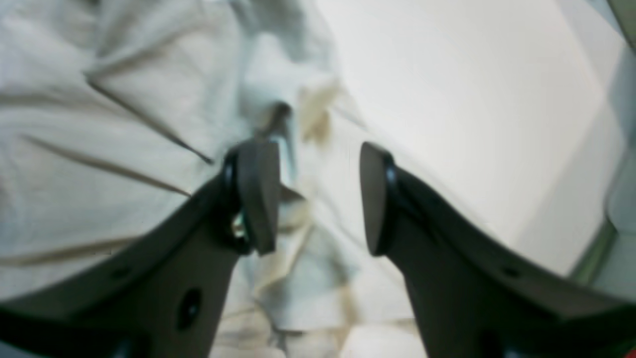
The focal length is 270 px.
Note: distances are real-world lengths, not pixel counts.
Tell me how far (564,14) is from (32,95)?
514 millimetres

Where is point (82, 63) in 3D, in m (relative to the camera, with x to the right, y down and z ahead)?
(-0.167, -0.082, 0.190)

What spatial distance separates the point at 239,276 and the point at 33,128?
0.600ft

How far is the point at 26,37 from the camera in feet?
0.583

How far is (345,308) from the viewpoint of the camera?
0.888 feet

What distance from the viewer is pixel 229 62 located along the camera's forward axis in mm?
216

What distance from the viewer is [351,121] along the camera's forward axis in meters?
0.250

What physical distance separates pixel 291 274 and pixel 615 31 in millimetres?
495

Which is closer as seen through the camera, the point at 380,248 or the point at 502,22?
the point at 380,248

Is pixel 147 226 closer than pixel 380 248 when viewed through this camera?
No

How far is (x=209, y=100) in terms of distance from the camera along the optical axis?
216mm

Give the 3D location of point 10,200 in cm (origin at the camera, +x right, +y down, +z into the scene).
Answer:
(-21.3, 1.5, 18.3)

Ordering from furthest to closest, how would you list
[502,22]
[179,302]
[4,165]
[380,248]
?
[502,22] → [4,165] → [380,248] → [179,302]

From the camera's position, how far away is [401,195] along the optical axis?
0.279 feet

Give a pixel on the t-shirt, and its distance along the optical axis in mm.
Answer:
(100,149), 199 mm

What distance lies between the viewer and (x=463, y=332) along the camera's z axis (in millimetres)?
61

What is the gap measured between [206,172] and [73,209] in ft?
0.309

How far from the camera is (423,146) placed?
0.274m
